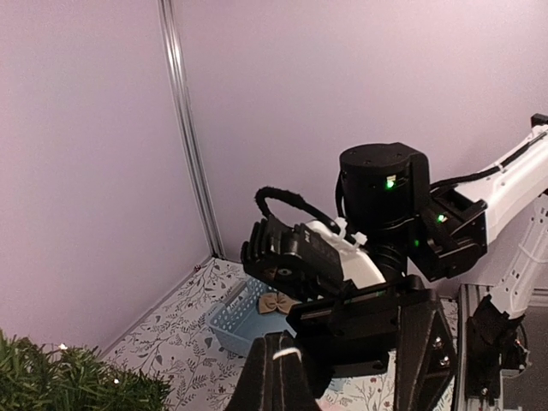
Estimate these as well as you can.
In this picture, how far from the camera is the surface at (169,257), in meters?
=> It's 0.772 meters away.
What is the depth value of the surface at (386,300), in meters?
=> 0.154 meters or so.
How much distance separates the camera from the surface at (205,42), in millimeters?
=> The surface at (205,42) sits about 656 millimeters away.
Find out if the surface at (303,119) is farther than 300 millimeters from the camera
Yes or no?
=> yes
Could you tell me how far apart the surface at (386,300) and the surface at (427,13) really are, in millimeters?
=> Close to 535 millimeters.
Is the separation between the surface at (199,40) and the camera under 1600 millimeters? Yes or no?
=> yes
